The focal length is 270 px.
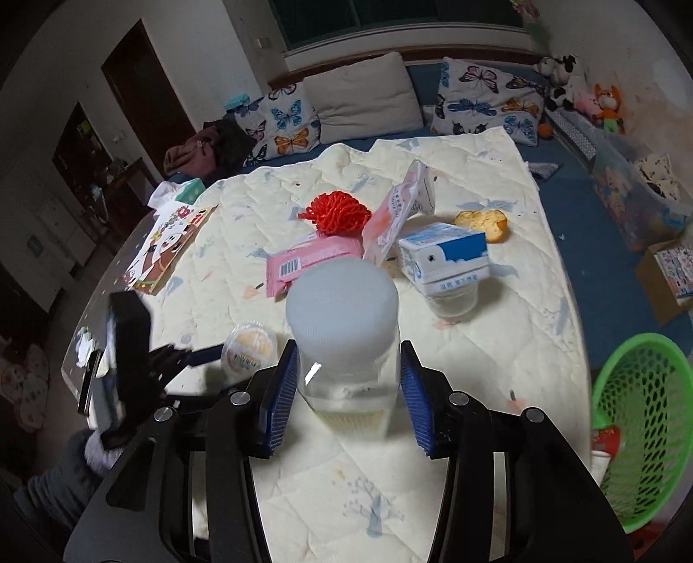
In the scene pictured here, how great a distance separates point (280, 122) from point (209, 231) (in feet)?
4.079

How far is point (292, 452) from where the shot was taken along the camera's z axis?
20.7 cm

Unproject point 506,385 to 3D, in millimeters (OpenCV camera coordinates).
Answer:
(141, 95, 195)

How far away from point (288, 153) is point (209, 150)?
57.3cm

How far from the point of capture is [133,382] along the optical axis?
12.5 cm

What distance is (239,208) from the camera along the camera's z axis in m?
0.513

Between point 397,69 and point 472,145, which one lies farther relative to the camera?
point 397,69

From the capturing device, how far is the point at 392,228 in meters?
0.263

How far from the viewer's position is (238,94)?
149.2 centimetres

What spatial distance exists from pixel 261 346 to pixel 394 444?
0.541ft

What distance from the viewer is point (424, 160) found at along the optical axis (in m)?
0.431

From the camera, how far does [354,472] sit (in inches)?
7.27

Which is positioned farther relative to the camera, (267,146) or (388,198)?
(267,146)

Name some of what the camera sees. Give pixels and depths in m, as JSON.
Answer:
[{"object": "quilted table", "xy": [498, 347], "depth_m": 0.218}]

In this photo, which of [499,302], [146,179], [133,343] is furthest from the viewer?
[146,179]

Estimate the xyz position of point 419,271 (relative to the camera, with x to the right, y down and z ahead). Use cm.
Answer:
(5.5, -0.6, 20.3)

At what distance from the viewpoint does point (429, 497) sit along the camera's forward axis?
0.509ft

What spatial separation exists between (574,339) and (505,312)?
0.086m
